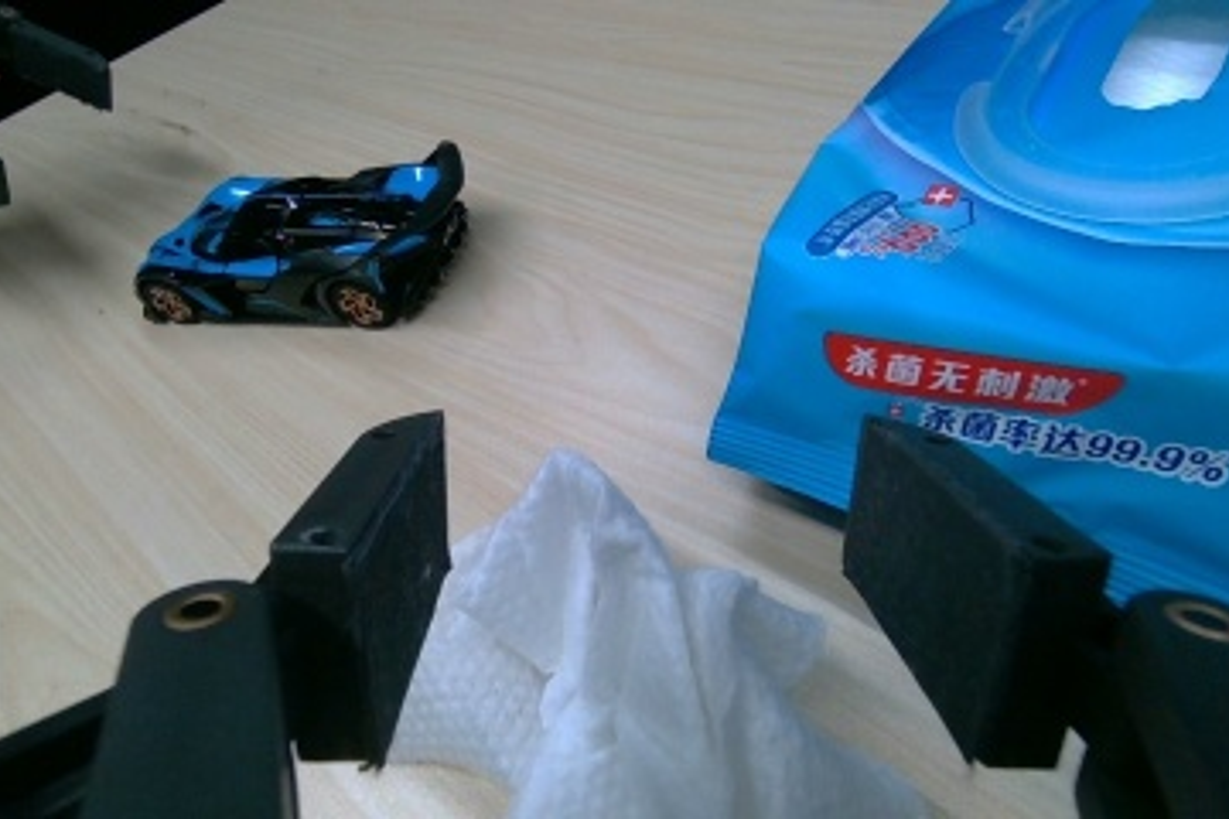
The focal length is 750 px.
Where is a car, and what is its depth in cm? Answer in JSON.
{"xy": [308, 247], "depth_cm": 26.6}
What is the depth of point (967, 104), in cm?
18.1
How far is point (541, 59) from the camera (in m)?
0.385
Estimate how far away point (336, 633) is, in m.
0.066
